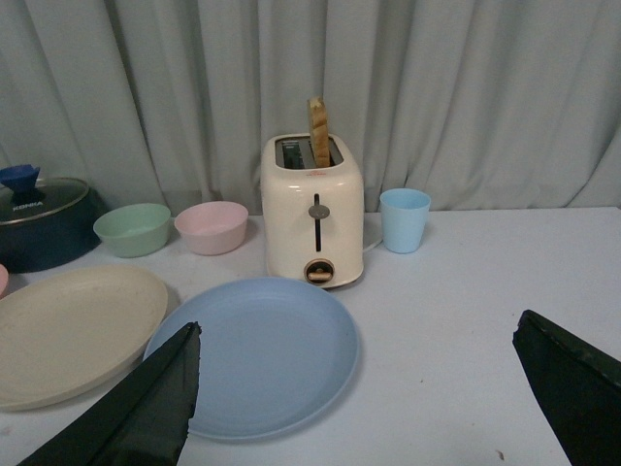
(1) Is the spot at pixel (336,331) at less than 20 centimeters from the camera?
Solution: Nope
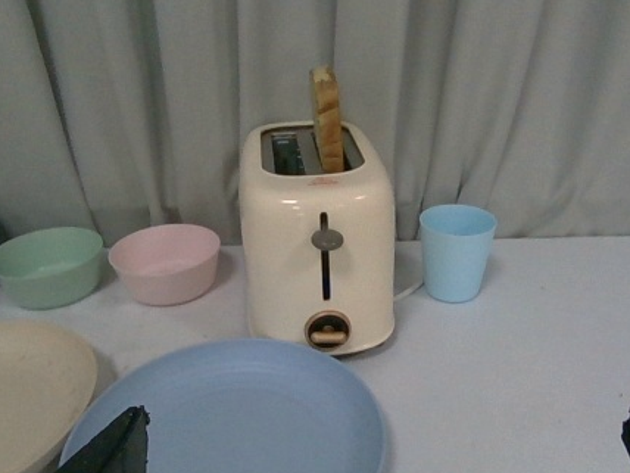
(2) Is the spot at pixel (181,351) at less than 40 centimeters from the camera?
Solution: Nope
